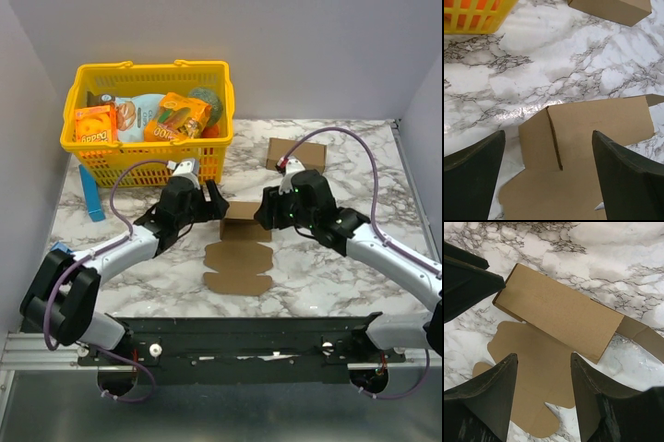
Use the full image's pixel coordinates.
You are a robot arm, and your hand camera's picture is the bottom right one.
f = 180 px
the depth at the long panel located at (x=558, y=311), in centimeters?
20.4 centimeters
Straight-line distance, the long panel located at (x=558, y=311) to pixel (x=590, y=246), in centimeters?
17.0 centimeters
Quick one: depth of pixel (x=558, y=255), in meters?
0.322 meters
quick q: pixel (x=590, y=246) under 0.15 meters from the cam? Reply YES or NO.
NO
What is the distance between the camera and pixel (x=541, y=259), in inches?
13.0 inches
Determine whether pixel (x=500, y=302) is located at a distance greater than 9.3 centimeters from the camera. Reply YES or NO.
YES
